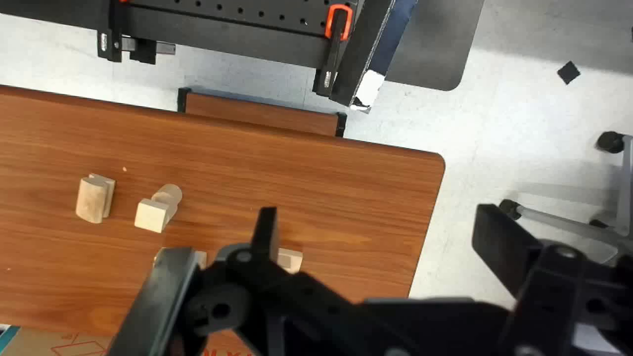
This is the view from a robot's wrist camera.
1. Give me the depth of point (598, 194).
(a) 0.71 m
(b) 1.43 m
b
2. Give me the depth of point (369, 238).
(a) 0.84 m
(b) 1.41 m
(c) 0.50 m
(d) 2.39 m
c
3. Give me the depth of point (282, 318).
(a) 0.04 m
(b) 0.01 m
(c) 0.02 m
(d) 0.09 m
d
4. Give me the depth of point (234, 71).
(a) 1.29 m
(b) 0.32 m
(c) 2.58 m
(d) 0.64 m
a
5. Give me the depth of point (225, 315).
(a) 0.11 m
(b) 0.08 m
a
